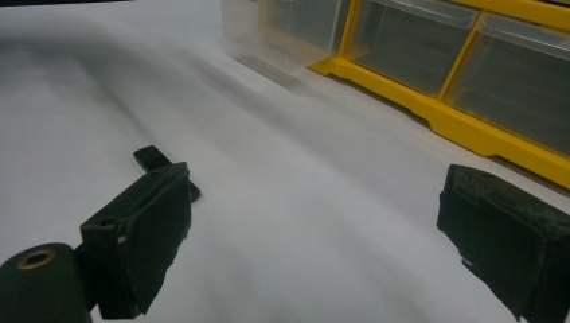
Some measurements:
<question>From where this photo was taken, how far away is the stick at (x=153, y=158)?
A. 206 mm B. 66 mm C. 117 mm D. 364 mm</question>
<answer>A</answer>
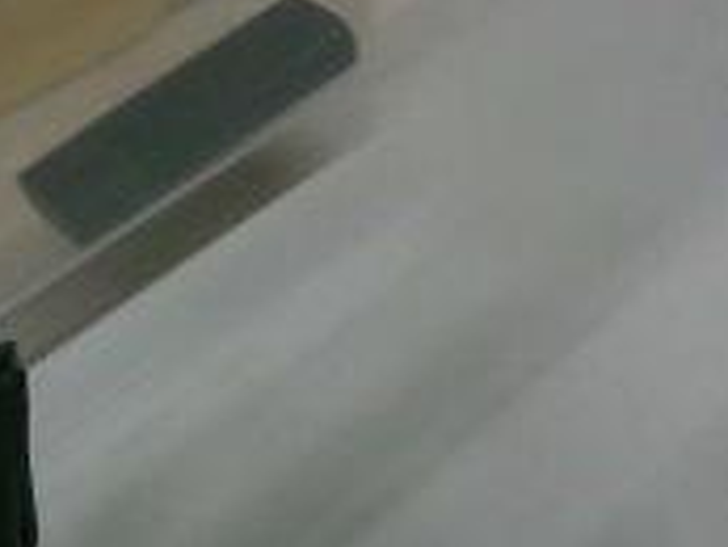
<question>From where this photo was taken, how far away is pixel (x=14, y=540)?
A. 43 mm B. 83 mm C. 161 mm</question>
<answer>B</answer>
